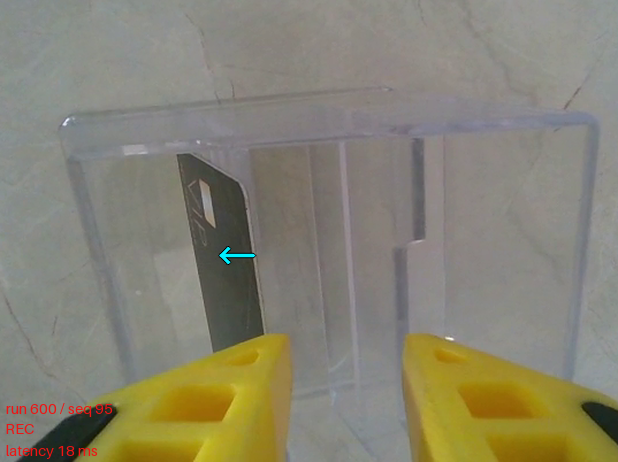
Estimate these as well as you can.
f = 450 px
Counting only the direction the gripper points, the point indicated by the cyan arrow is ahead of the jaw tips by 3.9 cm.
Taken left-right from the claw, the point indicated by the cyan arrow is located 3.5 cm left.
